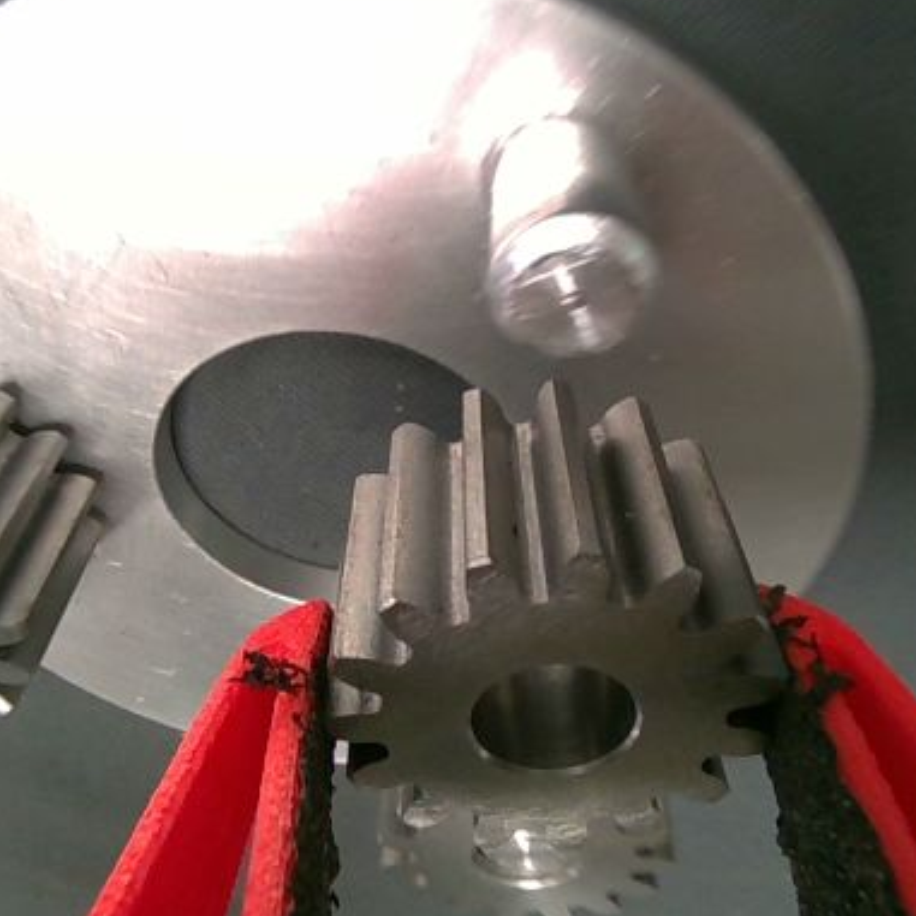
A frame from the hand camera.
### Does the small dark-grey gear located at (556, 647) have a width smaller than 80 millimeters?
Yep

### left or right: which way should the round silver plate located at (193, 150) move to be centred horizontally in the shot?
Right

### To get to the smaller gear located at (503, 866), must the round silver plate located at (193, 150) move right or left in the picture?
Right

